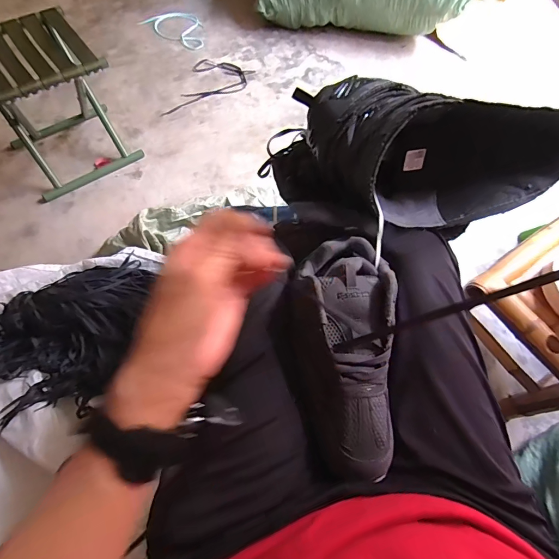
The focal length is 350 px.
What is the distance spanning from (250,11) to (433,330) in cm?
161.6

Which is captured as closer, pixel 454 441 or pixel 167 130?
pixel 454 441

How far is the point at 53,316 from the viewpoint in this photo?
0.731 m

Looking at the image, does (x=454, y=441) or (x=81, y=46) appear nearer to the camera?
(x=454, y=441)

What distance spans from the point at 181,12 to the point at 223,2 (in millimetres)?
183

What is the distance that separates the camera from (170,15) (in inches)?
56.41

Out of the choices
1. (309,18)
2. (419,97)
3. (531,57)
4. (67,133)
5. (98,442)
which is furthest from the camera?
(531,57)

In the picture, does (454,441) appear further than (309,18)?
No

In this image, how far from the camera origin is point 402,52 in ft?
4.666

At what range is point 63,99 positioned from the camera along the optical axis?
1.189m

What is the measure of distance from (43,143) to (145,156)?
1.027ft

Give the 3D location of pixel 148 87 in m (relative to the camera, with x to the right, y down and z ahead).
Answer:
(-0.465, -0.682, 1.247)

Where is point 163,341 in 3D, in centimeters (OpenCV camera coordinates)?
(-7.2, 3.9, 21.7)

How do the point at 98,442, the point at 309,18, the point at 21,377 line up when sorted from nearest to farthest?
the point at 98,442
the point at 21,377
the point at 309,18

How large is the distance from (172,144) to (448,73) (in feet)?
3.739

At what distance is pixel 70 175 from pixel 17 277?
355 mm

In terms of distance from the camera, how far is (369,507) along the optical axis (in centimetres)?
28.7

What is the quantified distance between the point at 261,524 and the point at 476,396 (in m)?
0.251

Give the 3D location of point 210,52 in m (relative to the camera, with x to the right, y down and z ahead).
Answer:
(-0.265, -0.869, 1.342)

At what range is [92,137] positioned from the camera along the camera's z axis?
3.623 ft

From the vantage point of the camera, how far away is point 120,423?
0.687ft

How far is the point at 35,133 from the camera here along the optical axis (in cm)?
106.0

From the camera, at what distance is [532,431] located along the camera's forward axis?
30.72 inches
